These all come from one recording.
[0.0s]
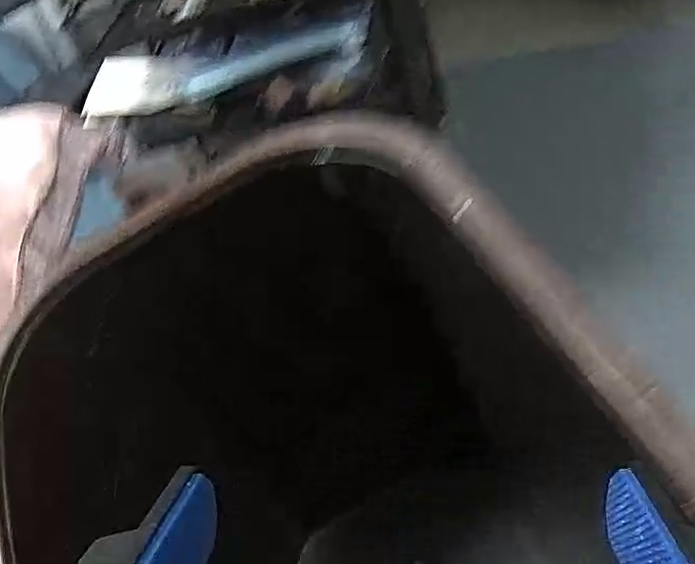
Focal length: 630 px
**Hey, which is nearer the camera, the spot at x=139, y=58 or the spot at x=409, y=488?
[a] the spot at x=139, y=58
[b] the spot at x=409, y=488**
[b] the spot at x=409, y=488

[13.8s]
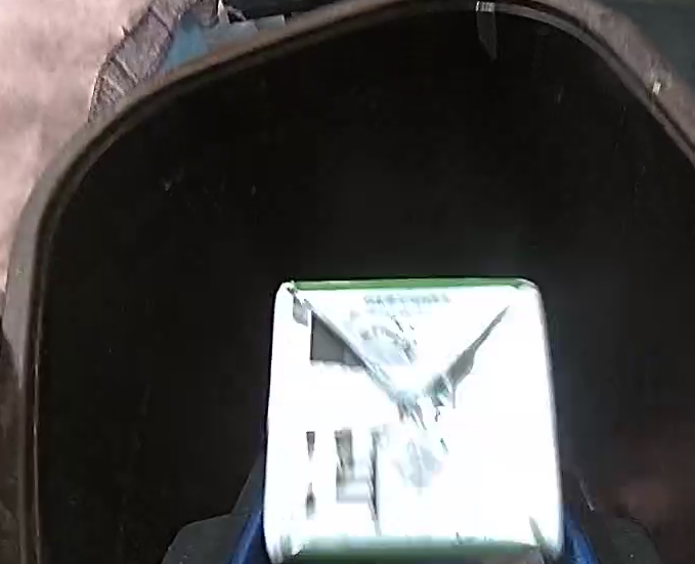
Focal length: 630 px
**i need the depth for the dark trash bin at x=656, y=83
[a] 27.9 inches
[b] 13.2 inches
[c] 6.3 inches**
[c] 6.3 inches

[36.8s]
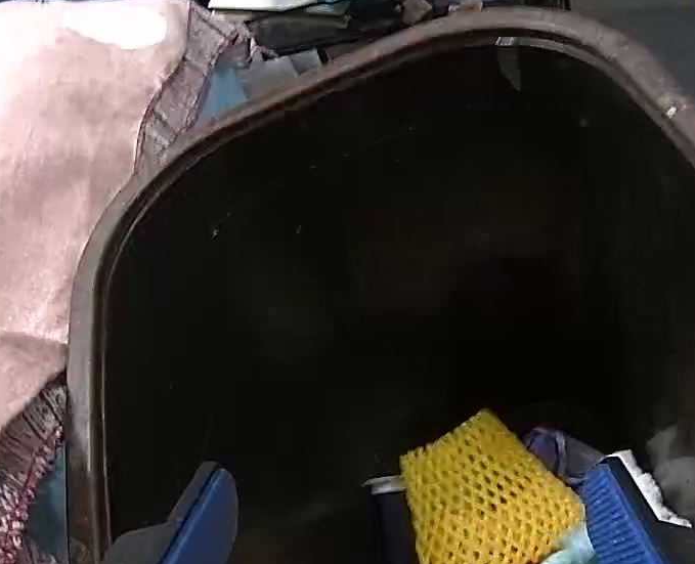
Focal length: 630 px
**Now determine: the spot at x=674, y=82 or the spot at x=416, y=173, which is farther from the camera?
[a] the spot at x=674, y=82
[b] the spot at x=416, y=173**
[b] the spot at x=416, y=173

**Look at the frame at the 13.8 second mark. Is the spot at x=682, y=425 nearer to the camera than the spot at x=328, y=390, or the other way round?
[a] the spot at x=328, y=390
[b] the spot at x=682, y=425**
[a] the spot at x=328, y=390

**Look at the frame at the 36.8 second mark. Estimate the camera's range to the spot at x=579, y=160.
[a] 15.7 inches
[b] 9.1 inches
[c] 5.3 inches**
[b] 9.1 inches

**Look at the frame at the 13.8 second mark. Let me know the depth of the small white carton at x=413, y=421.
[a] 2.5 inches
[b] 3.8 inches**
[b] 3.8 inches

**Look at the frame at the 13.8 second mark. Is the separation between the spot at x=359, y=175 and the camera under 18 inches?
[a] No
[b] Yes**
[b] Yes

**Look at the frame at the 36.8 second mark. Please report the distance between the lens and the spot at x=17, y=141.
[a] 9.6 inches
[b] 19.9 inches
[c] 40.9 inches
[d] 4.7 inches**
[a] 9.6 inches

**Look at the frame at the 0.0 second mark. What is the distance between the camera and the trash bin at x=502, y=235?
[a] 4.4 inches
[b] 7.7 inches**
[b] 7.7 inches

